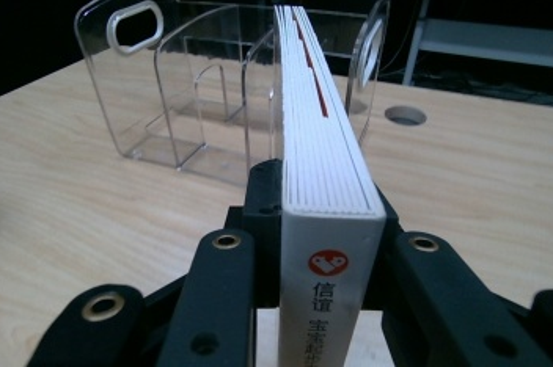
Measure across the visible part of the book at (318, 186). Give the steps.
Actual size ≈ 1.9 cm
Opposite edges: (281, 186), (373, 186)
Apparent size = 373 − 281 = 92 px
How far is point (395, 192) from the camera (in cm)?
31.3
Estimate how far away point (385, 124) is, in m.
0.404
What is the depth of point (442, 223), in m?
0.283
